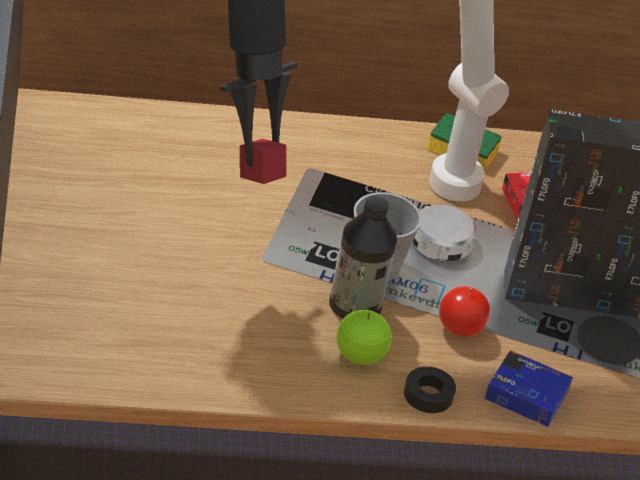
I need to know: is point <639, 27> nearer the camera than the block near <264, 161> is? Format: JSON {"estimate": false}
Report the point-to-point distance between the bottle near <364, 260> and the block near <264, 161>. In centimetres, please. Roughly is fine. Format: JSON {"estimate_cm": 18}
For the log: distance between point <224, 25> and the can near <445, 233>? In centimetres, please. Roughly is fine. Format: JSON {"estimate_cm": 55}
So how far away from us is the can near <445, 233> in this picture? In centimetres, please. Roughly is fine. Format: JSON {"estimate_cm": 270}
